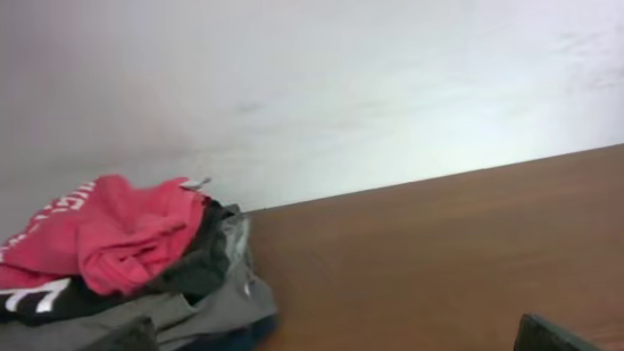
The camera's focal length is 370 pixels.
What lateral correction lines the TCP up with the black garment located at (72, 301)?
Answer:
23.9 centimetres left
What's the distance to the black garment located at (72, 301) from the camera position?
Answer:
32.7 centimetres
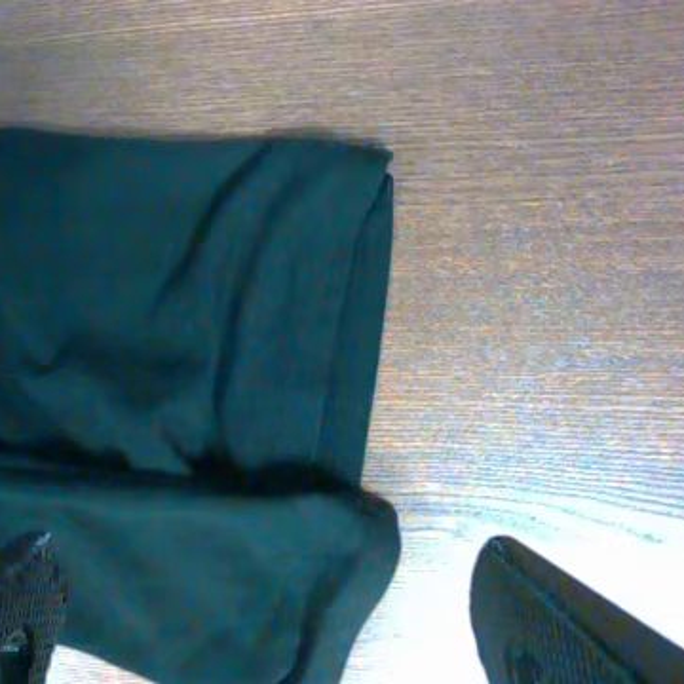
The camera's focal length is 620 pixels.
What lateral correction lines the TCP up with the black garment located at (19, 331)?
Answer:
14.1 centimetres left
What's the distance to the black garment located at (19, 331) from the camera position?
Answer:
34.9 centimetres
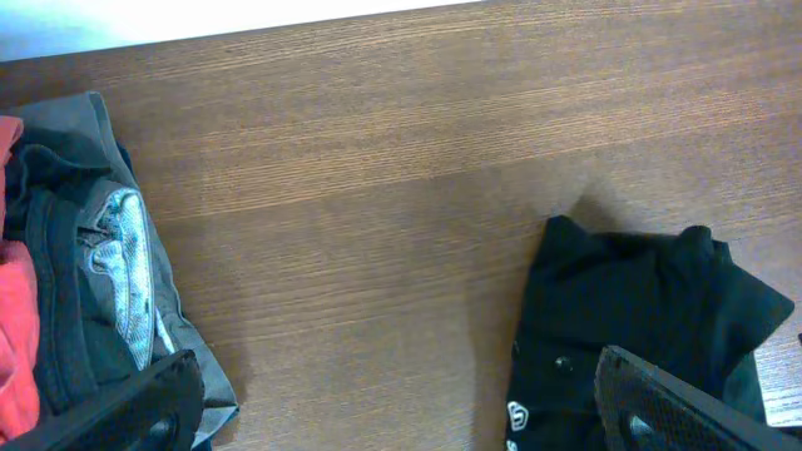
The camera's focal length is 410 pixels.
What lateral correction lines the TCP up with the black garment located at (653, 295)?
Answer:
20.4 centimetres right
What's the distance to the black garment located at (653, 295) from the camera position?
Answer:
32.8 centimetres
